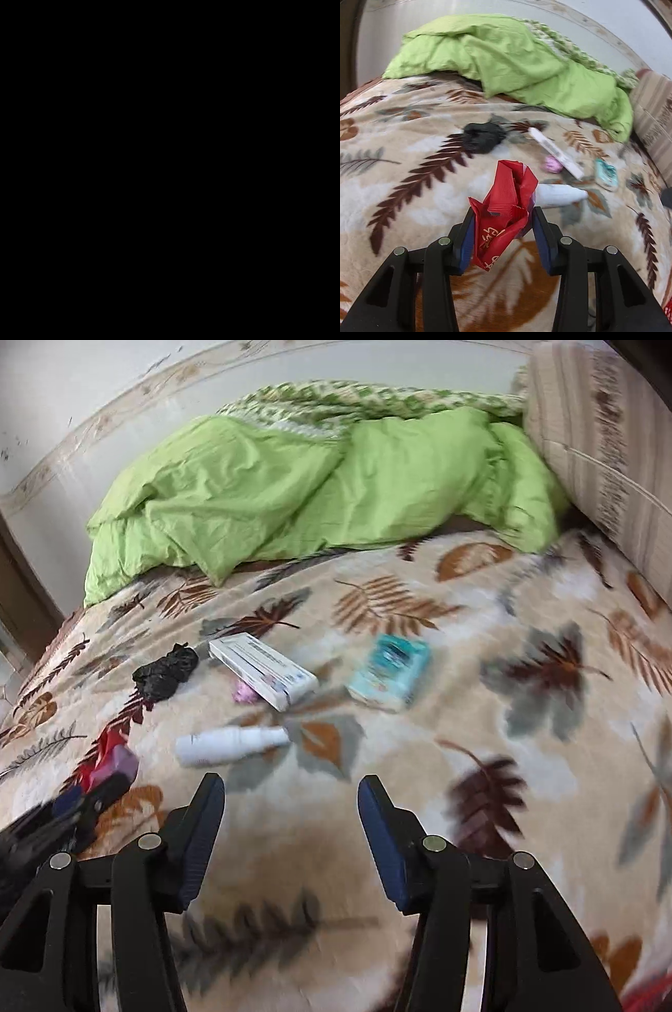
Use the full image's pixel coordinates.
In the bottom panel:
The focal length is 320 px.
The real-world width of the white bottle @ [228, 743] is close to three centimetres.
